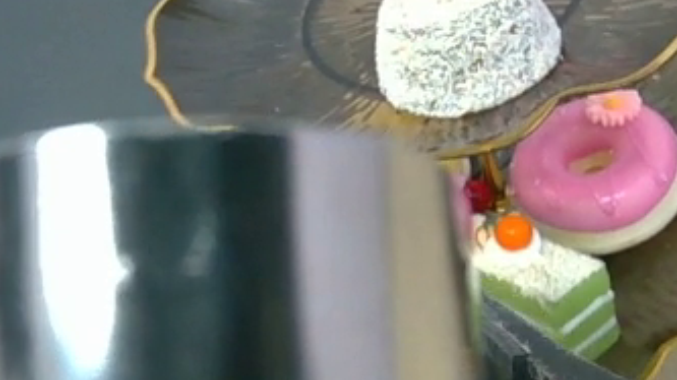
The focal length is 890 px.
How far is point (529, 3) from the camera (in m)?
0.25
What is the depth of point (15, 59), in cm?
54.0
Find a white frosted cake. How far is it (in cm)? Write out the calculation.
Location: (466, 29)
Endpoints: (377, 36), (560, 36)
Span in pixels = 560 - 377 = 183 px
Physical span ≈ 5.2 cm
Distance = focal length · physical span / span in pixels = 890 · 5.2 / 183 = 25.3 cm
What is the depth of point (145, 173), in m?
0.07
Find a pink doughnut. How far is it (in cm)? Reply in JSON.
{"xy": [604, 161], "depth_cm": 33.4}
